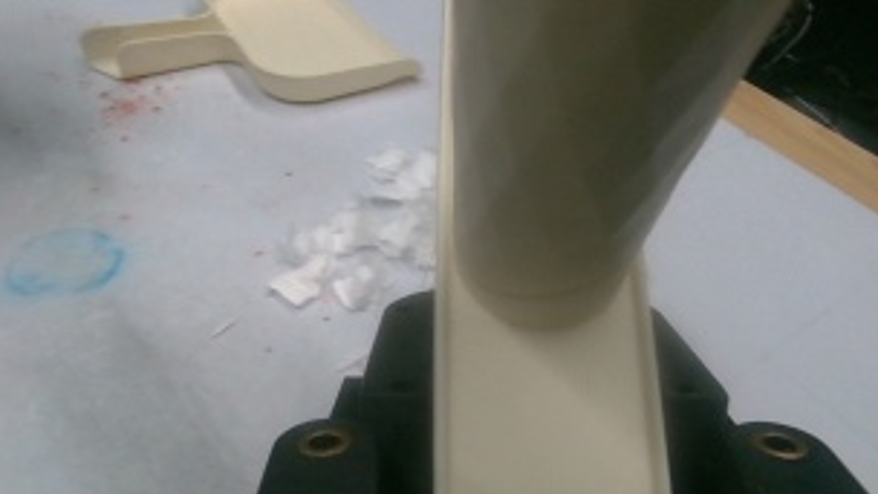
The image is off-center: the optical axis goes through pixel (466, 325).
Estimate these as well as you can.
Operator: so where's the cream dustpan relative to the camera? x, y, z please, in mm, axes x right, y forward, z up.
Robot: (-134, 444, 212)
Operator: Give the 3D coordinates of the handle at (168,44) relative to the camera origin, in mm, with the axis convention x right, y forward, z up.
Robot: (-184, 386, 174)
